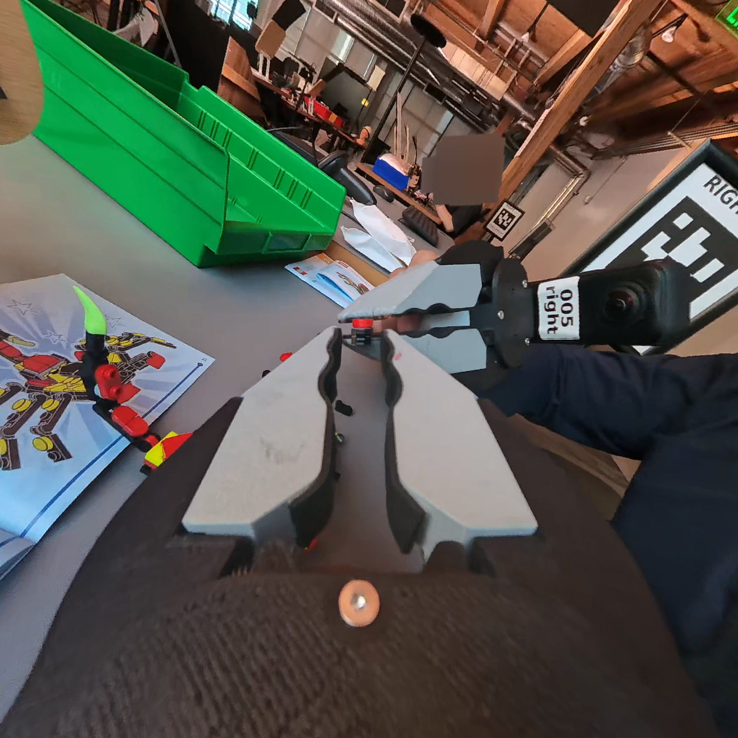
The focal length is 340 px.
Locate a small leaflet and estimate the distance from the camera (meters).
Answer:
(330, 277), 0.437 meters

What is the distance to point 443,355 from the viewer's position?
183 millimetres

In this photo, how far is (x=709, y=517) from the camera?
0.269 metres

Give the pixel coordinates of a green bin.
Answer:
[175, 153]

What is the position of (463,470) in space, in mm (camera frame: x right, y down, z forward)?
(20, 22, 75)

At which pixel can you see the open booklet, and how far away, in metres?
(20, 432), 0.131 metres

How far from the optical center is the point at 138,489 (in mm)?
69

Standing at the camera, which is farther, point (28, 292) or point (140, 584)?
point (28, 292)

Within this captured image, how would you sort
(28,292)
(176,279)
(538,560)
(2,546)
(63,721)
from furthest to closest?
(176,279)
(28,292)
(2,546)
(538,560)
(63,721)

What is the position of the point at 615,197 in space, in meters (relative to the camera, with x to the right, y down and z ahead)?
(3.419, -2.389, 4.809)

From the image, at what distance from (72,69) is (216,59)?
0.580m

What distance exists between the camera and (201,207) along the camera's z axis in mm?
272

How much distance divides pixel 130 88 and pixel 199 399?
253 mm

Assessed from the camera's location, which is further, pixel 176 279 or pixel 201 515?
pixel 176 279

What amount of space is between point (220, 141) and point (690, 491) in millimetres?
641

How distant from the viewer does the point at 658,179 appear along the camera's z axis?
13.732 ft

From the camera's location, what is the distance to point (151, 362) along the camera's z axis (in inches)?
7.85

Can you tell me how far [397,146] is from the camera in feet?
8.913

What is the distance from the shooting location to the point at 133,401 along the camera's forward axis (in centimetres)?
17.2

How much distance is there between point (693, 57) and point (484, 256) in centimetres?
581.8
